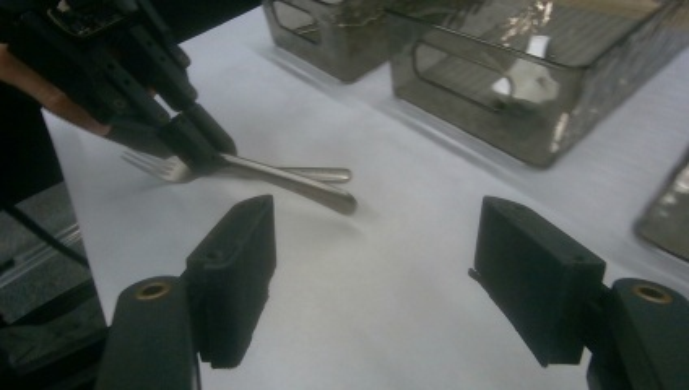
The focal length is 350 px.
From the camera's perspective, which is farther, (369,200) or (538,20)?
(538,20)

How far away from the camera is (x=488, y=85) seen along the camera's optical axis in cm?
22.9

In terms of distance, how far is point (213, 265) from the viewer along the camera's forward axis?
6.7cm

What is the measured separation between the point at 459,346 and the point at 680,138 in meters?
0.211

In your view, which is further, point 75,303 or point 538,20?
point 75,303

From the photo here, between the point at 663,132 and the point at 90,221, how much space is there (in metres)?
0.431

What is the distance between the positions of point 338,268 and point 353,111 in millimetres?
157

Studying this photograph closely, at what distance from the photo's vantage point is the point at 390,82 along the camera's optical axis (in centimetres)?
33.7

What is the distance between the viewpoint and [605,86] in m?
0.217

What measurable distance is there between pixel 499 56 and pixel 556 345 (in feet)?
0.602

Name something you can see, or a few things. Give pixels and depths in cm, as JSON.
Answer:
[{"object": "fork", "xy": [325, 194], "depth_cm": 22.1}]

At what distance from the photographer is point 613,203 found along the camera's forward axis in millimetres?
213

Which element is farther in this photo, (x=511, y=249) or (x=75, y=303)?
(x=75, y=303)

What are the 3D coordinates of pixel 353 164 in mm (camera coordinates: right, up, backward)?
(7, 23, -273)

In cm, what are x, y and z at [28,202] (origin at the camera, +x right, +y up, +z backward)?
(-113.5, -2.5, -126.1)

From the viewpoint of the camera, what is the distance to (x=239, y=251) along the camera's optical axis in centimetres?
7.2

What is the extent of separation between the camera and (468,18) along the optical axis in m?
0.335

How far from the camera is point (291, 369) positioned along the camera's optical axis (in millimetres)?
183
